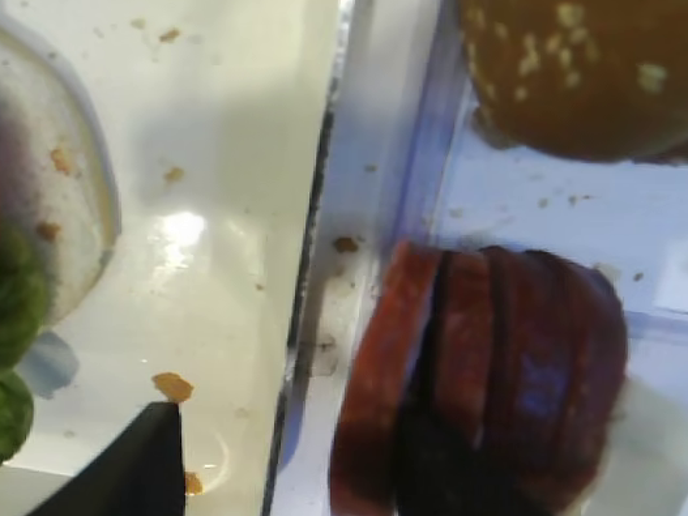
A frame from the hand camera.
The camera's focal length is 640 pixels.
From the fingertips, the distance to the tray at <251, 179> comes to 6.8 cm.
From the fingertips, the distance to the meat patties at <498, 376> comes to 4.0 cm.
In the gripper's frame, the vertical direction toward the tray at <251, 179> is up.
